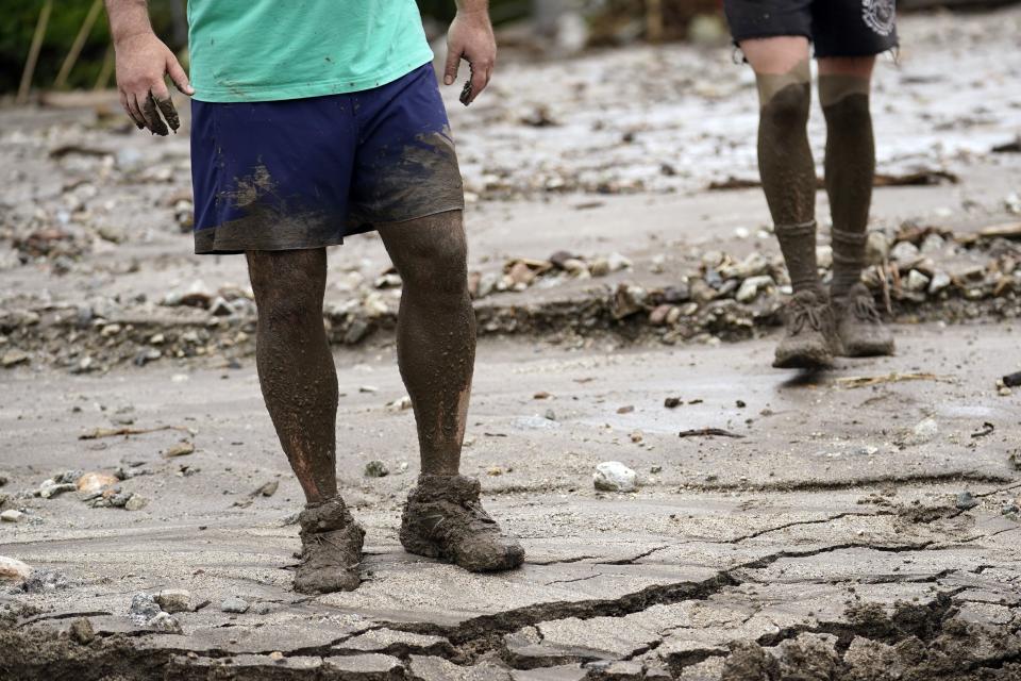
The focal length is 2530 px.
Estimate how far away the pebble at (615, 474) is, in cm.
674.2
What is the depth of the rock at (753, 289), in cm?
971.1
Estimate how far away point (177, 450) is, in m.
7.727
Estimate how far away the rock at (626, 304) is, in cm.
975.8
